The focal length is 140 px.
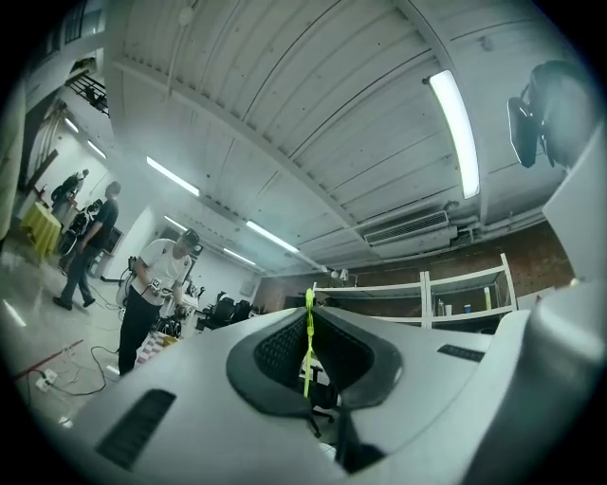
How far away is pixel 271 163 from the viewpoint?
1.597 m

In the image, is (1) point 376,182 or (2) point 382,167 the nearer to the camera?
(2) point 382,167

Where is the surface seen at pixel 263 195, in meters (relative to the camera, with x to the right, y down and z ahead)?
(-0.727, -0.801, 2.451)

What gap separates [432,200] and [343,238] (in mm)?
1724

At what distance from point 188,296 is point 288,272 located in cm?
311.5

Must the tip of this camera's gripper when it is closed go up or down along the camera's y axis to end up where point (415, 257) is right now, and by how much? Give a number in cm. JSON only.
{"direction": "down", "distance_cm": 24.6}

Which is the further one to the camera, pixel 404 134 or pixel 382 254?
pixel 382 254

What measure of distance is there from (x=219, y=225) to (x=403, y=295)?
4776 mm

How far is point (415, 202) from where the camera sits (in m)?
1.690

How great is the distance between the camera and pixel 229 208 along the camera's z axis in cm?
308.7

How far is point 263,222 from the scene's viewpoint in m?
3.205

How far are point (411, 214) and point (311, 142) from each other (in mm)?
1762

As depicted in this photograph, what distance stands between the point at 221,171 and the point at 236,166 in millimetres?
397

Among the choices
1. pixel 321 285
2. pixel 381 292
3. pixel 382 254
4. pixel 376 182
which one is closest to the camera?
pixel 376 182

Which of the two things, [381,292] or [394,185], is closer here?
[394,185]

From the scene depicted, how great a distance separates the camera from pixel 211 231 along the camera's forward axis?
4507 millimetres

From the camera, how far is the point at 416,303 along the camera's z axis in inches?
72.67

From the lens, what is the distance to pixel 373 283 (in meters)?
2.650

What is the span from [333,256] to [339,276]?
1033 mm

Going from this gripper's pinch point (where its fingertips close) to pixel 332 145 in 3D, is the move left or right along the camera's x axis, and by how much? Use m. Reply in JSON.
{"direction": "right", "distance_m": 0.314}

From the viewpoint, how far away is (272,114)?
1.257m

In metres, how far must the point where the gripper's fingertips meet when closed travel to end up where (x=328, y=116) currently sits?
1.706

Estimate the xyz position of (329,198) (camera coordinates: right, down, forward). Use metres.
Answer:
(0.377, -0.621, 2.057)

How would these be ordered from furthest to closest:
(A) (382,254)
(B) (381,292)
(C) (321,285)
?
(C) (321,285) → (A) (382,254) → (B) (381,292)

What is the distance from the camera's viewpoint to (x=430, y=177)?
1343 millimetres

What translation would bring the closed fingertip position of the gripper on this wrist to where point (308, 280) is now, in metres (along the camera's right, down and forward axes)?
(0.130, 1.137, 4.006)

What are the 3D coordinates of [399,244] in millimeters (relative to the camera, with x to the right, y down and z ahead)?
(1565, 74, 2100)
